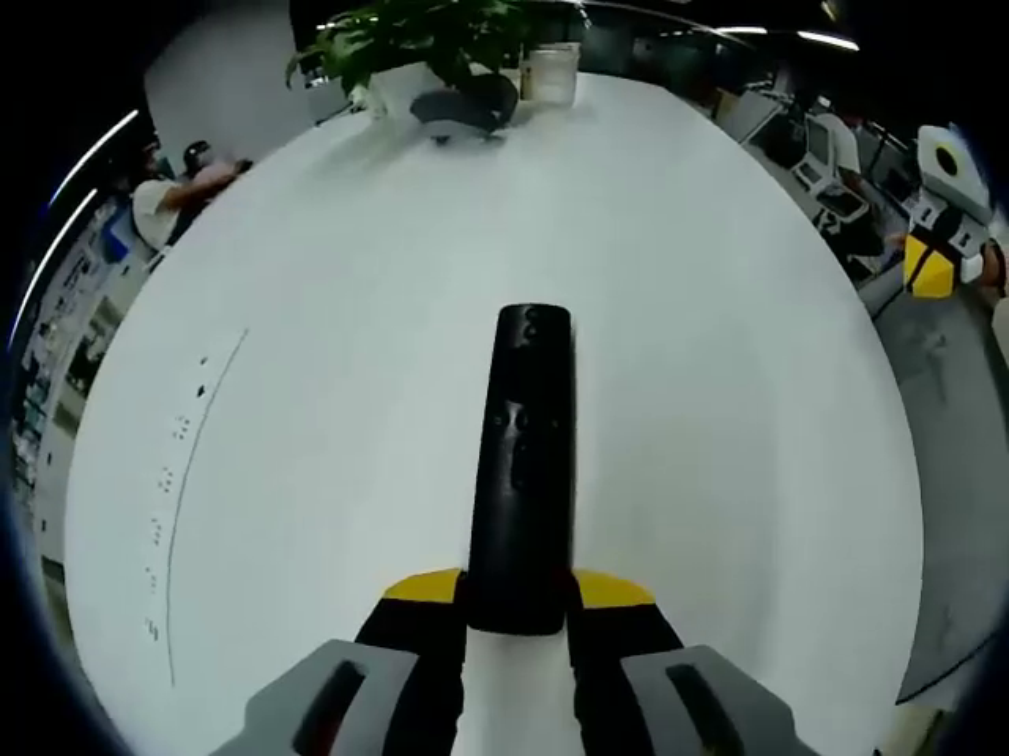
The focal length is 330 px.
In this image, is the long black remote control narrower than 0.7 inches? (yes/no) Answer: no
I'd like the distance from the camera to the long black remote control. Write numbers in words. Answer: five inches
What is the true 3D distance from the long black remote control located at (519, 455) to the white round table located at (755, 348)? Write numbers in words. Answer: seven inches
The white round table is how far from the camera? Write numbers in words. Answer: seven inches
